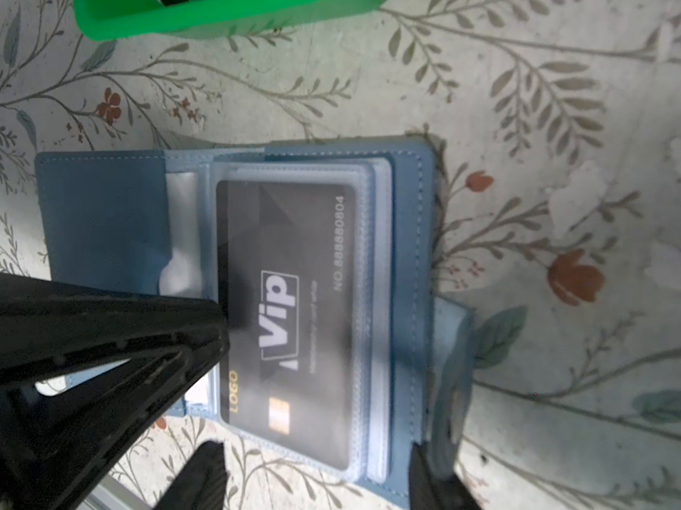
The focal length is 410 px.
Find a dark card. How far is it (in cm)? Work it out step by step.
Position in the image: (284, 223)
Edges: (280, 444), (287, 182)
Apparent size = sqrt((287 - 280)^2 + (444 - 182)^2) = 262 px
Physical size: about 8.5 cm
Depth = focal length * physical size / apparent size = 410 * 8.5 / 262 = 13.3 cm
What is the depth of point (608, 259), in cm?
9.8
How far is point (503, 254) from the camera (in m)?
0.110
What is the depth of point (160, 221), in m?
0.157
